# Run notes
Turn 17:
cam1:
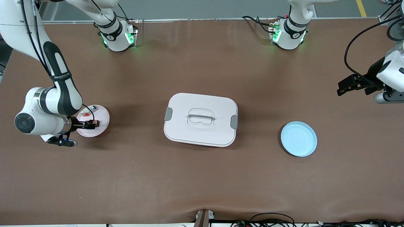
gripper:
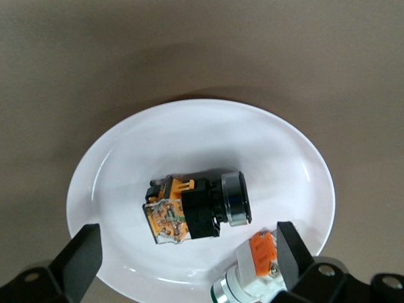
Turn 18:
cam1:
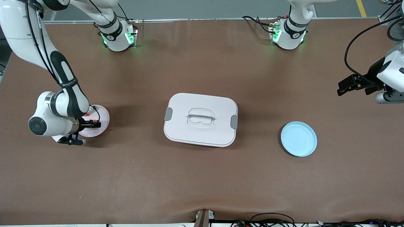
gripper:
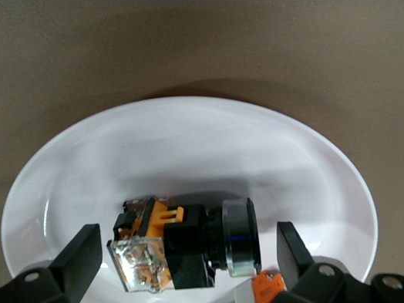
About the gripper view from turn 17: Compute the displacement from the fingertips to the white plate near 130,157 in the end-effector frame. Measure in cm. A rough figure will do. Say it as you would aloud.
Left four centimetres, then up three centimetres, then forward four centimetres.
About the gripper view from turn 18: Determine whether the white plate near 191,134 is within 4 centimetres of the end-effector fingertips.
No.
